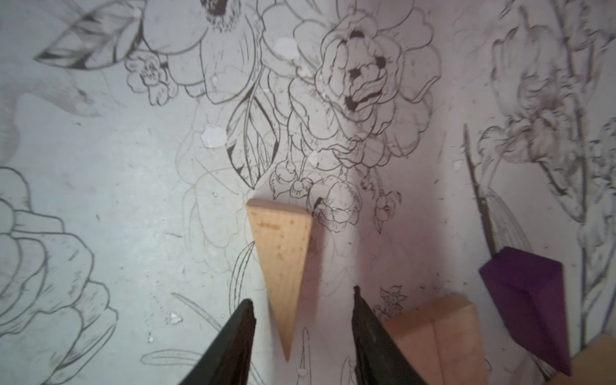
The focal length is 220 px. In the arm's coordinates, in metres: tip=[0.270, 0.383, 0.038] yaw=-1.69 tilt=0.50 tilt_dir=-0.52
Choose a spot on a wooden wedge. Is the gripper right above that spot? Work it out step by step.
Wooden wedge: pixel (284, 254)
Spot straight below the gripper: (304, 312)
Offset right in the image ≈ -0.010 m
Offset up in the image ≈ 0.026 m
Image right, in the arm's axes = (cos(yaw), sin(yaw)) = (cos(-1.69), sin(-1.69)) = (-0.119, -0.993)
Image up, in the arm's axes = (-sin(yaw), cos(yaw)) = (0.993, -0.119)
Move = offset right · image right + offset up · image up = -0.010 · (-0.119, -0.993) + 0.026 · (0.993, -0.119) = (0.027, 0.007) m
New position = tip + move = (0.270, 0.383) + (0.027, 0.007) = (0.297, 0.390) m
Distance to move = √(0.027² + 0.007²) = 0.028 m
Lined up (within 0.02 m)? 0.028 ≥ 0.02, so no
